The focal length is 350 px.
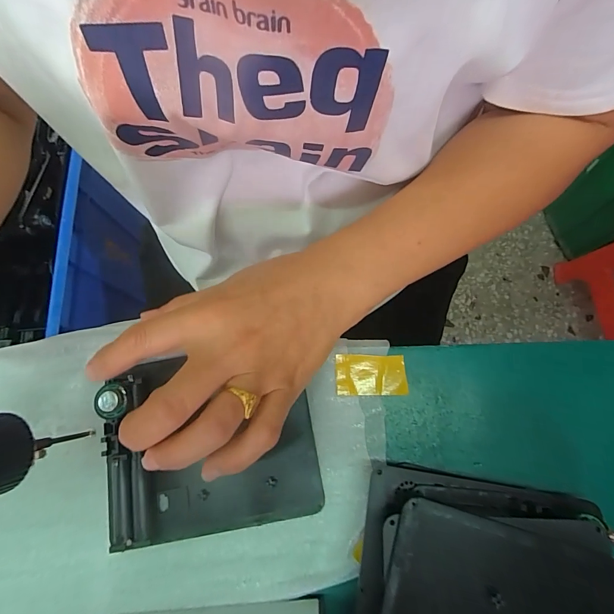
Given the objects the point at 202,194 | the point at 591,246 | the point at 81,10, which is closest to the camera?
the point at 81,10

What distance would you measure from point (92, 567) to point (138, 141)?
0.828ft

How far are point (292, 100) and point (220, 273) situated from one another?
0.223 m

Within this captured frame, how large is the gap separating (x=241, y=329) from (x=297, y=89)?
11.3 centimetres

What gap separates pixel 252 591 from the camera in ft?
0.664

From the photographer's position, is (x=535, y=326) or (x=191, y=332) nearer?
(x=191, y=332)

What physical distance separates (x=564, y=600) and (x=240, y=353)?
0.190 meters

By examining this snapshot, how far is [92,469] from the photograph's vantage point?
0.227 meters

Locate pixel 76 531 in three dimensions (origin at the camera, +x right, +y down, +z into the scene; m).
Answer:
(-0.145, 0.141, 0.219)

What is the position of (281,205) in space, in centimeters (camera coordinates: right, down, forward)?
(-1.9, -7.8, 26.7)

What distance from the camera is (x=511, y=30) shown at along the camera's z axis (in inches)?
6.60

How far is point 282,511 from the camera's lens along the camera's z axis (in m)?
0.216

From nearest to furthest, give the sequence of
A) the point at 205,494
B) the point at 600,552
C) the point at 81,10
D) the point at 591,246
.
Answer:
the point at 81,10 < the point at 600,552 < the point at 205,494 < the point at 591,246

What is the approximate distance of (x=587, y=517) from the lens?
0.179 meters

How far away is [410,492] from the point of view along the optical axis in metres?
0.194

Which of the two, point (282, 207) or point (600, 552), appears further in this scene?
point (282, 207)

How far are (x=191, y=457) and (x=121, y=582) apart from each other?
0.381ft

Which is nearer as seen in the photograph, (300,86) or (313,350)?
(300,86)

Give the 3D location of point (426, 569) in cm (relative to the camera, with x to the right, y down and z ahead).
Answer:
(5.8, 12.6, 16.8)

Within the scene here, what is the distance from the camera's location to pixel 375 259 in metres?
0.208

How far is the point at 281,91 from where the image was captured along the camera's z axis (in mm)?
144

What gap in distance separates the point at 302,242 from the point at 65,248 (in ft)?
1.489

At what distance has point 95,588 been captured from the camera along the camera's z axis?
8.24 inches
